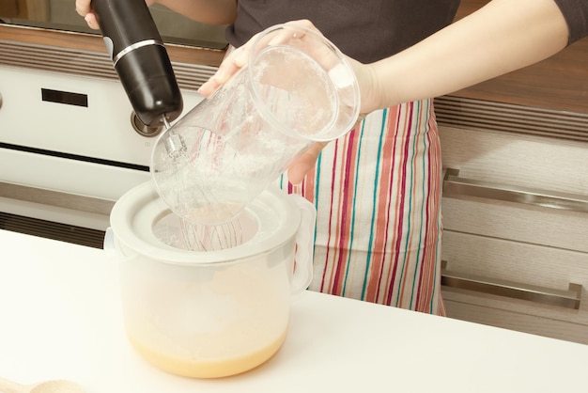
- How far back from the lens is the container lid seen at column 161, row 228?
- 929mm
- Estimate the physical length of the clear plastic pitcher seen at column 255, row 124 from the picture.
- 187mm
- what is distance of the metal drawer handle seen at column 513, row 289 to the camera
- 1573mm
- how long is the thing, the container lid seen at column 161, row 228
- 157mm
